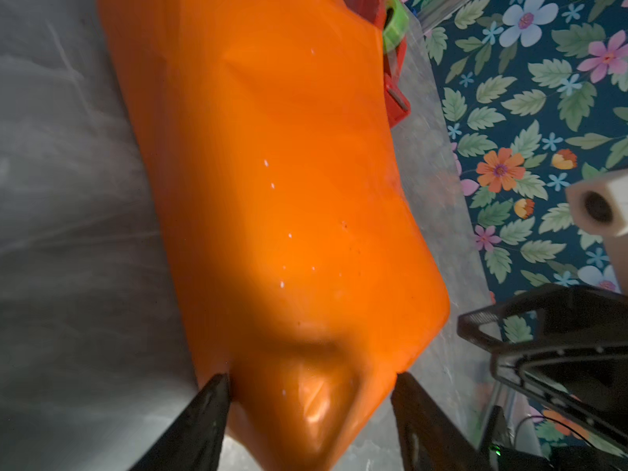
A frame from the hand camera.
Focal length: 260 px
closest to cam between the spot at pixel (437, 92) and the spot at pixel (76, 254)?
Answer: spot at pixel (76, 254)
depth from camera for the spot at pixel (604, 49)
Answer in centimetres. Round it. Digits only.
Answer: 46
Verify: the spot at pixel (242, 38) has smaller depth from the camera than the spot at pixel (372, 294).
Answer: yes
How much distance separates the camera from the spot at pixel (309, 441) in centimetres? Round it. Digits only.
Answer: 8
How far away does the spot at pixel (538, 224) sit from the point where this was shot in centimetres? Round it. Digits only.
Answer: 55
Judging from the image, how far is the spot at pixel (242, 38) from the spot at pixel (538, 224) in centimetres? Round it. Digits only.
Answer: 68
